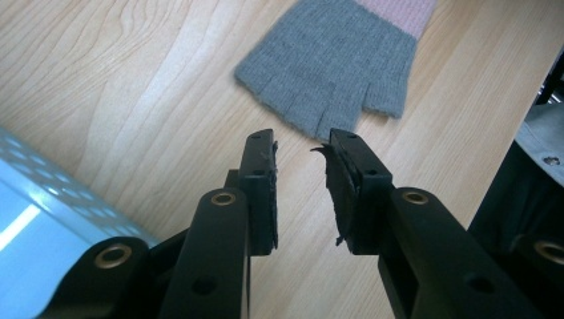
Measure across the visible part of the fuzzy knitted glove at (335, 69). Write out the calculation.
Actual span ~ 12.5 cm
Endpoints: (236, 69), (409, 69)
Span in the image = 409 - 236 = 173 px
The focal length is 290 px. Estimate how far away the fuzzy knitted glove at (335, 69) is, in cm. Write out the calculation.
Distance = focal length * actual span / span in the image = 290 * 12.5 / 173 = 21.0 cm
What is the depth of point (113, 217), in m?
0.145
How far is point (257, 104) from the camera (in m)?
0.196
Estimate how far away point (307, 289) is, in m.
0.183
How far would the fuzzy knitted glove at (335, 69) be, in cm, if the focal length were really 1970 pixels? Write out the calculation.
Distance = focal length * actual span / span in the image = 1970 * 12.5 / 173 = 142.3 cm
